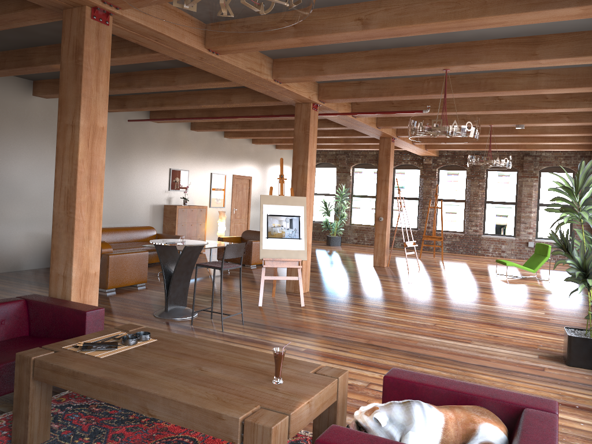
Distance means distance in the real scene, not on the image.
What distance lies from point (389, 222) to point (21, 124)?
8.03m

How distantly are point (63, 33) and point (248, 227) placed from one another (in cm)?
1150

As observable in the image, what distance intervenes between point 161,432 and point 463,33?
474 cm

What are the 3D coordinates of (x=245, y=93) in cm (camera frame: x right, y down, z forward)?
(-86, -180, 881)

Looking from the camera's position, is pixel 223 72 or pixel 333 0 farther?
pixel 223 72

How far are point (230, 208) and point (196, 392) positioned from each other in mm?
12372

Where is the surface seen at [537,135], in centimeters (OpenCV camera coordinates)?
(513, -133, 1085)

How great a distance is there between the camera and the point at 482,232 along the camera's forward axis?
52.1 feet

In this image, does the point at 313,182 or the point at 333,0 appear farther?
the point at 313,182

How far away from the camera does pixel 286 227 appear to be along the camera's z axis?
7.50m

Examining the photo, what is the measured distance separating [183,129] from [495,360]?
9645mm

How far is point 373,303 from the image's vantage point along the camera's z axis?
777 centimetres

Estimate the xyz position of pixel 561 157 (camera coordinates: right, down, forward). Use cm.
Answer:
(764, -118, 1477)

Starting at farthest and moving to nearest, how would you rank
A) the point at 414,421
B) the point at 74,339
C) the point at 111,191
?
the point at 111,191
the point at 74,339
the point at 414,421

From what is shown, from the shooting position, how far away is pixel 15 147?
8913 millimetres

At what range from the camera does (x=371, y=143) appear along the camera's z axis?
13903mm

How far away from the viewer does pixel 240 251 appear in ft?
19.8

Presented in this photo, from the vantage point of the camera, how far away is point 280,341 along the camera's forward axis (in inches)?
215

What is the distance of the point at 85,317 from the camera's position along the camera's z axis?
3919 millimetres

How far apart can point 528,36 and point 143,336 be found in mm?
4825

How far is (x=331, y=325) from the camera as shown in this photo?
6282 mm

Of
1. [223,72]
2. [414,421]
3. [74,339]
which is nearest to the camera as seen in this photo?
[414,421]

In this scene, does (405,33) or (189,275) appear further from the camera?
(189,275)
